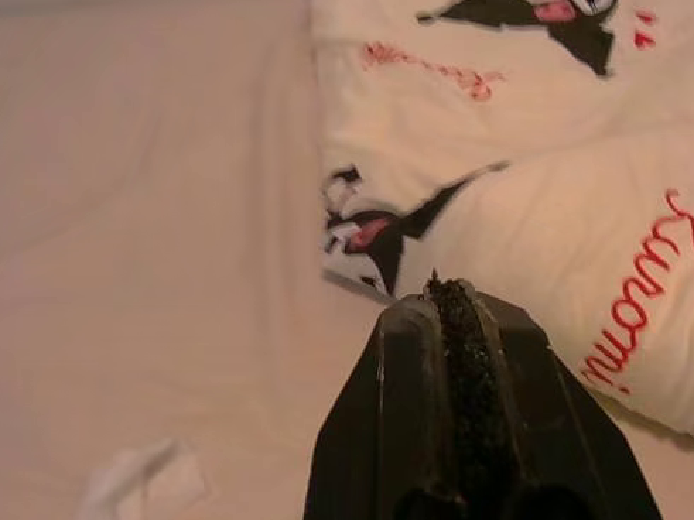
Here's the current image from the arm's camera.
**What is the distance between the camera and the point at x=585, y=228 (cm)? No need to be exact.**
34

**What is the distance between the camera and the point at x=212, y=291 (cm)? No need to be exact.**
47

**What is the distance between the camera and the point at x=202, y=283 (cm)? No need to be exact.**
47

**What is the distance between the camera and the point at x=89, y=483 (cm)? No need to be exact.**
38

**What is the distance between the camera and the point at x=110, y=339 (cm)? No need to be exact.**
45

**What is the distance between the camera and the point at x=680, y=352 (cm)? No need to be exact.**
30

